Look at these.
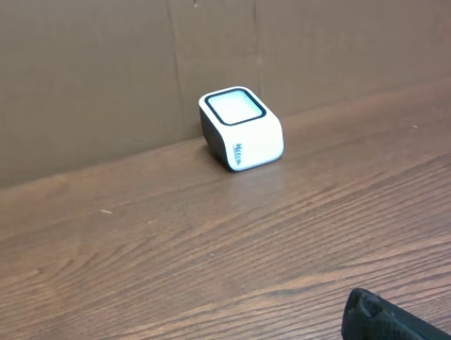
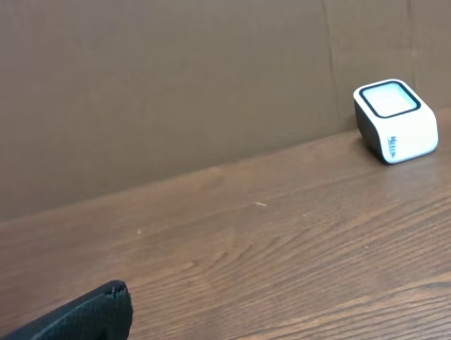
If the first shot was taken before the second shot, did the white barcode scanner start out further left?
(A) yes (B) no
A
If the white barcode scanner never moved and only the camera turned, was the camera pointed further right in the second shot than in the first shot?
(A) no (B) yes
A
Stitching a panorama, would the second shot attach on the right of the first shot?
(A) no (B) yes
A
